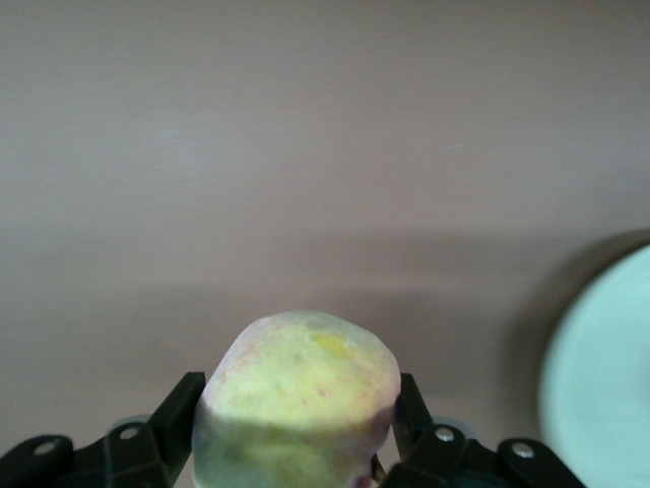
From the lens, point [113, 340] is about 11.6 inches away.
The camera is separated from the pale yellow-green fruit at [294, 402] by 4.2 inches.
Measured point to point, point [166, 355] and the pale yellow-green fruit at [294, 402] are 8.8 inches apart.
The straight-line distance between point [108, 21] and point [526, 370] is 15.3 inches.
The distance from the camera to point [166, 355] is 11.7 inches.
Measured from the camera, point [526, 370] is 11.4 inches away.
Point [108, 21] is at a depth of 10.5 inches.
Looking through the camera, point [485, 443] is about 11.7 inches away.
